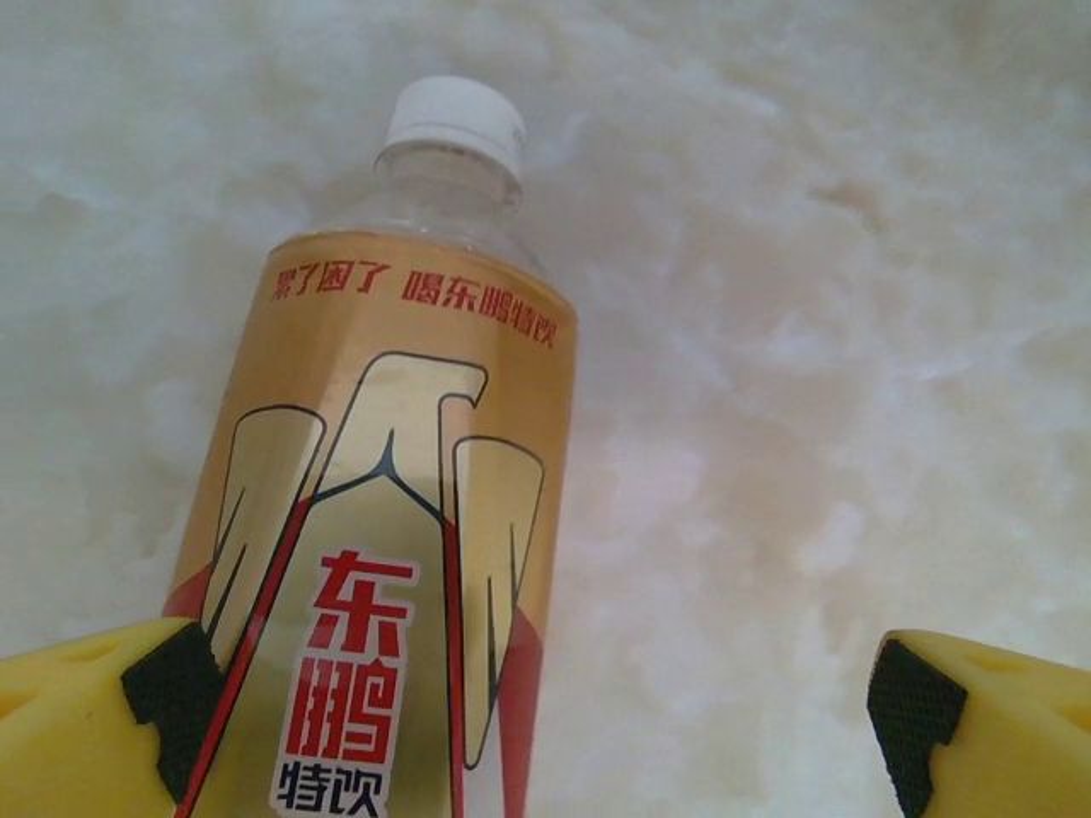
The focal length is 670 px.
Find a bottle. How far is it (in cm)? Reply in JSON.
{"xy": [365, 566], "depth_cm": 10.2}
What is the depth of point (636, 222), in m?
0.194
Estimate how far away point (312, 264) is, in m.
0.114
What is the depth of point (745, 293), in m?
0.197
